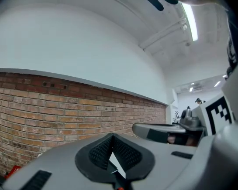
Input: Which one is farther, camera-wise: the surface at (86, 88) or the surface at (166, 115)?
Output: I'd go with the surface at (166, 115).
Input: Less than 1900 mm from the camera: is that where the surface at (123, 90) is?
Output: yes
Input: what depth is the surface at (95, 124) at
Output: 601 mm from the camera.
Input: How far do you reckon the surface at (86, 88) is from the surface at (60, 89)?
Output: That's roughly 249 mm.
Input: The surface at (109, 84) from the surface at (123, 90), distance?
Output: Just about 224 mm.
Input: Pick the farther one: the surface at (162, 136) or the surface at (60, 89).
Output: I'd go with the surface at (60, 89).
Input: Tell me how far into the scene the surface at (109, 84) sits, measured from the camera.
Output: The surface at (109, 84) sits about 656 mm away.
